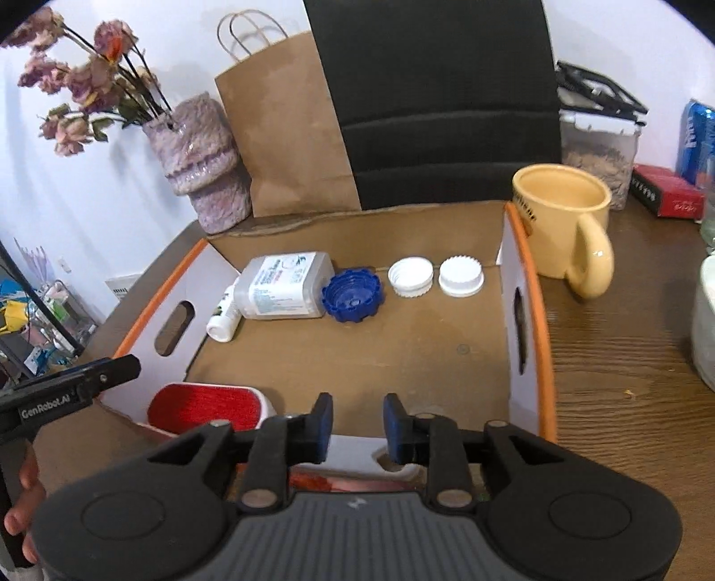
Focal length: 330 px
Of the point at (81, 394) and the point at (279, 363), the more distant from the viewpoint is the point at (279, 363).
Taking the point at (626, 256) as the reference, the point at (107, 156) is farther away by 0.33 m.
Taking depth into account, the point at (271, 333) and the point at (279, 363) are 0.04 m apart.
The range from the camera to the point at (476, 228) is 0.27 m.
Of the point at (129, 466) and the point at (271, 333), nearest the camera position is the point at (129, 466).
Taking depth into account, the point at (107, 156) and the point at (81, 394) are 0.81 m apart.
